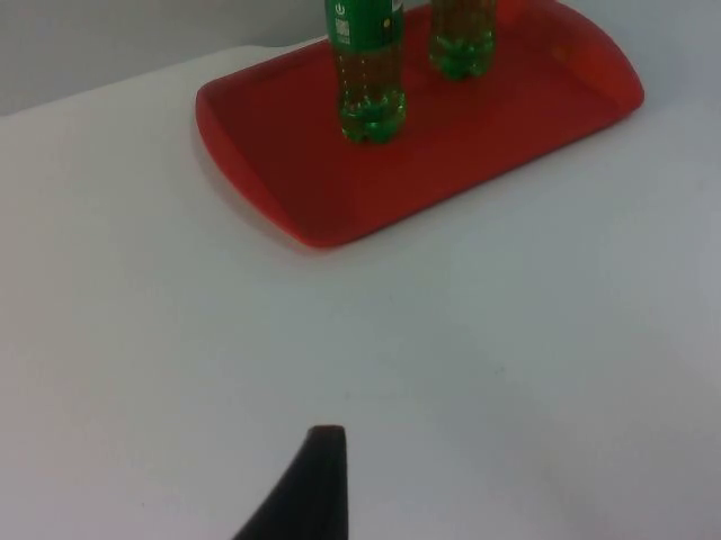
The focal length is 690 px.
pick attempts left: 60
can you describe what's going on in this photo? a red tray sits on a plain white surface, with two green bottles standing on it, both cut off by the top of the photo. a dark shape, probably part of the gripper, pokes in at the bottom edge. the rest of the surface is mostly empty.
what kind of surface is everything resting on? it's a plain, smooth white surface, like a tabletop.
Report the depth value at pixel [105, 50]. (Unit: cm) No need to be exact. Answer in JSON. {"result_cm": 68}
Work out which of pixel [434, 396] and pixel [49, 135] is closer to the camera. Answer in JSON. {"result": "pixel [434, 396]"}
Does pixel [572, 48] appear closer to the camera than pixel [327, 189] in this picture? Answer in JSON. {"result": false}
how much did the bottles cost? can't tell from the photo
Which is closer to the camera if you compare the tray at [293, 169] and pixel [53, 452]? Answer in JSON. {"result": "pixel [53, 452]"}
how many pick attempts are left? there are 60 pick attempts left.
